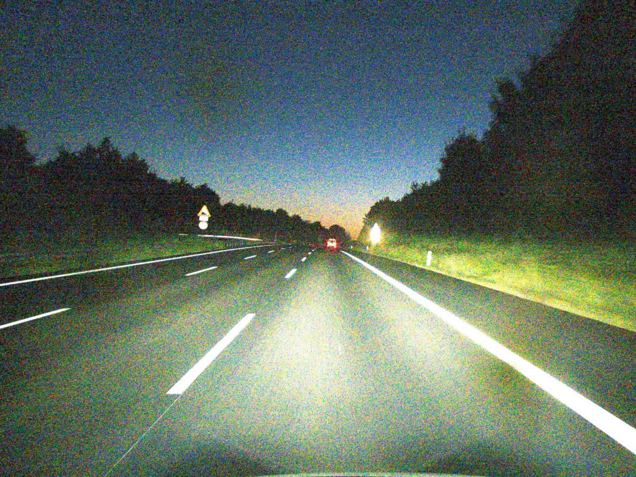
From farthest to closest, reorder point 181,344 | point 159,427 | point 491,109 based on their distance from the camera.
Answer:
point 491,109, point 181,344, point 159,427

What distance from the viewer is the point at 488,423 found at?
208 inches

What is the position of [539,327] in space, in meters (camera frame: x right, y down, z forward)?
(3.84, 1.48, 11.00)

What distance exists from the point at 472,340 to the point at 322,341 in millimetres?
2334

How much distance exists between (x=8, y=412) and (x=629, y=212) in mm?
16712

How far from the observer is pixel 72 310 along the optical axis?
13.0 meters

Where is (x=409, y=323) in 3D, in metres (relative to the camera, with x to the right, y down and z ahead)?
(1.65, 1.46, 11.48)

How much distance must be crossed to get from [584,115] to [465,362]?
1974cm

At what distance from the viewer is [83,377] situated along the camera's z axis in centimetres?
703

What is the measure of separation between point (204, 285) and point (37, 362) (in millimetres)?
11809

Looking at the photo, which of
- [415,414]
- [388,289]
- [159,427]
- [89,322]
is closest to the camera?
[159,427]

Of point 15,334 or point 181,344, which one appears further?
point 15,334

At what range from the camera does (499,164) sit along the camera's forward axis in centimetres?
3756

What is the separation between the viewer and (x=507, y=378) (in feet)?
23.0

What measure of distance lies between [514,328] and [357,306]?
414cm

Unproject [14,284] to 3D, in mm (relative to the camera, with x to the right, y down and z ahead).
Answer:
(-8811, 1257, 19038)

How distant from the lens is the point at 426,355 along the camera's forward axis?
27.6 feet

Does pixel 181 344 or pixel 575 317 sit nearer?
pixel 181 344

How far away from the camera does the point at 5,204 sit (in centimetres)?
6899

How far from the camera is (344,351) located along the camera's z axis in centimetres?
859

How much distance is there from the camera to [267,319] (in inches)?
466

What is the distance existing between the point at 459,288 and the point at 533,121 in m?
17.6

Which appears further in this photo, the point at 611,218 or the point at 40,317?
the point at 611,218
